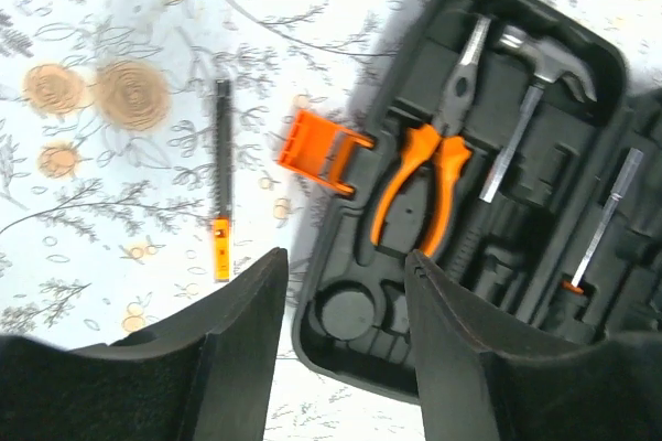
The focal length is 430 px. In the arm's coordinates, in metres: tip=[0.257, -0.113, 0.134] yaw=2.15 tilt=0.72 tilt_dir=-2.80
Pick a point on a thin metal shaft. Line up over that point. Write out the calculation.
Thin metal shaft: at (632, 161)
Spot straight below the gripper: (308, 198)
Error right in the picture ≈ 0.213 m
Error up in the picture ≈ 0.022 m
Picture right, in the arm's axes = (cos(yaw), sin(yaw)) = (cos(2.15), sin(2.15)) = (-0.547, 0.837)
Picture up, in the arm's axes = (-sin(yaw), cos(yaw)) = (-0.837, -0.547)
Move = error right × picture right + error up × picture up = 0.213 × (-0.547, 0.837) + 0.022 × (-0.837, -0.547) = (-0.135, 0.166) m
Goal = tip + move = (0.257, -0.113) + (-0.135, 0.166) = (0.122, 0.053) m
Distance to move = √((-0.135)² + 0.166²) = 0.214 m
Lined up already (within 0.02 m)? 0.214 ≥ 0.02, so no
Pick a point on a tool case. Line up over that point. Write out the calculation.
Tool case: at (644, 273)
Spot straight below the gripper: (308, 198)
Error right in the picture ≈ 0.232 m
Error up in the picture ≈ -0.057 m
Picture right, in the arm's axes = (cos(yaw), sin(yaw)) = (cos(2.15), sin(2.15)) = (-0.547, 0.837)
Picture up, in the arm's axes = (-sin(yaw), cos(yaw)) = (-0.837, -0.547)
Move = error right × picture right + error up × picture up = 0.232 × (-0.547, 0.837) + (-0.057) × (-0.837, -0.547) = (-0.079, 0.225) m
Goal = tip + move = (0.257, -0.113) + (-0.079, 0.225) = (0.178, 0.112) m
Distance to move = √((-0.079)² + 0.225²) = 0.238 m
Lined up already (within 0.02 m)? 0.238 ≥ 0.02, so no
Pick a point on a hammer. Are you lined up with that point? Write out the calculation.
Hammer: at (554, 62)
Spot straight below the gripper: (308, 198)
Error right in the picture ≈ 0.147 m
Error up in the picture ≈ 0.083 m
Picture right, in the arm's axes = (cos(yaw), sin(yaw)) = (cos(2.15), sin(2.15)) = (-0.547, 0.837)
Picture up, in the arm's axes = (-sin(yaw), cos(yaw)) = (-0.837, -0.547)
Move = error right × picture right + error up × picture up = 0.147 × (-0.547, 0.837) + 0.083 × (-0.837, -0.547) = (-0.150, 0.078) m
Goal = tip + move = (0.257, -0.113) + (-0.150, 0.078) = (0.107, -0.035) m
Distance to move = √((-0.150)² + 0.078²) = 0.169 m
Lined up (within 0.02 m)? 0.169 ≥ 0.02, so no
